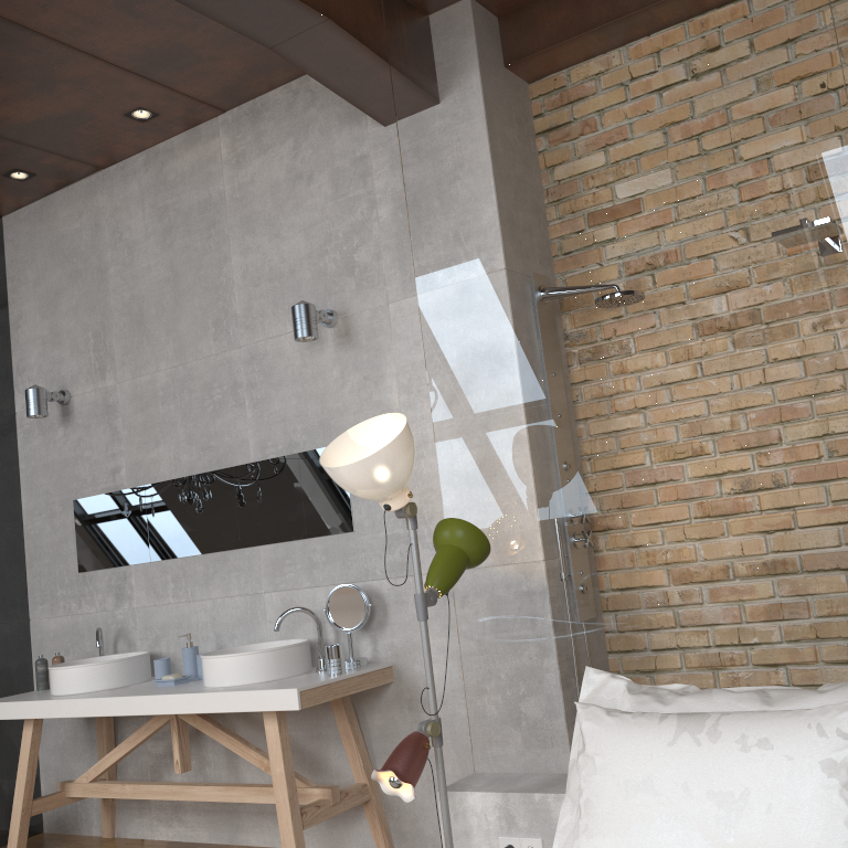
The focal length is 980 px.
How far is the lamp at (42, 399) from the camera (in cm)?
507.8
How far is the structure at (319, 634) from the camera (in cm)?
407.7
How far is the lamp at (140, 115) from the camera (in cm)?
455.5
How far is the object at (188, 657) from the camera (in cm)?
438.2
